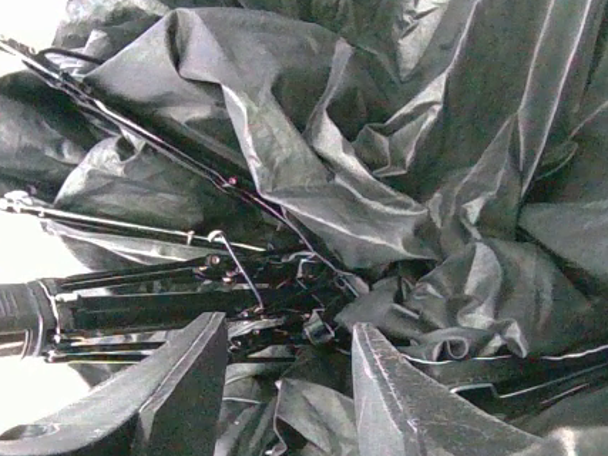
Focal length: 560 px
**How far back from the lens is the spot at x=191, y=329 in millimetres? Roughly is fine. Digits only.**
133

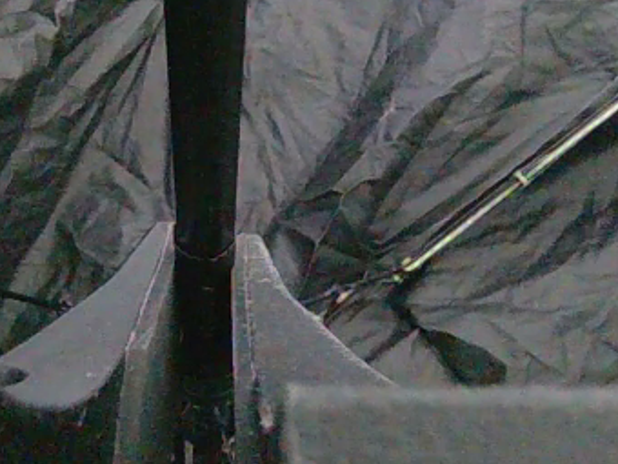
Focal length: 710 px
**How far back from the lens is the spot at x=275, y=379 in millimetres? Roughly is fine. Digits only.**
76

